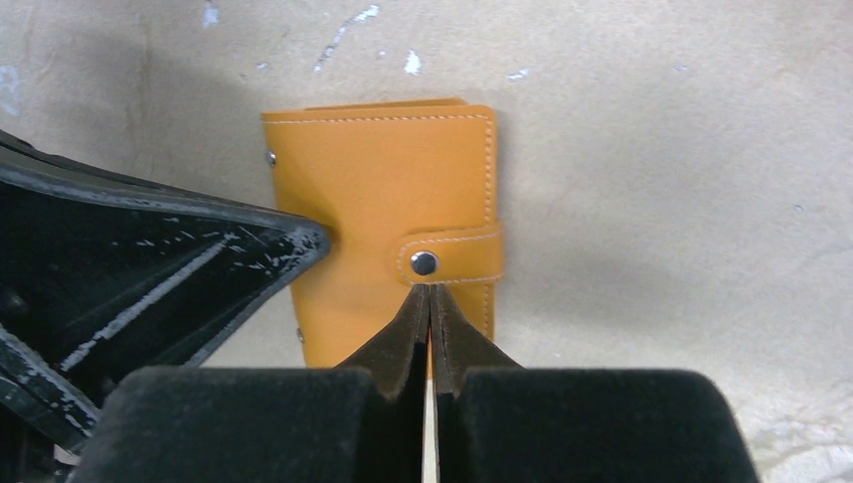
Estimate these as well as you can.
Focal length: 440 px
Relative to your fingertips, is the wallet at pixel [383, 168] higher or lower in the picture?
In the picture, the wallet at pixel [383, 168] appears higher than the fingertips.
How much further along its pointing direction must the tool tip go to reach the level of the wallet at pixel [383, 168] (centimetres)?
Still 3.1cm.
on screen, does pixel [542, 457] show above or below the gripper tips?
In the photo, pixel [542, 457] is below the gripper tips.
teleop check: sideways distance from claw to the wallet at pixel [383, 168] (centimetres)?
For the wallet at pixel [383, 168]: 1.5cm left.
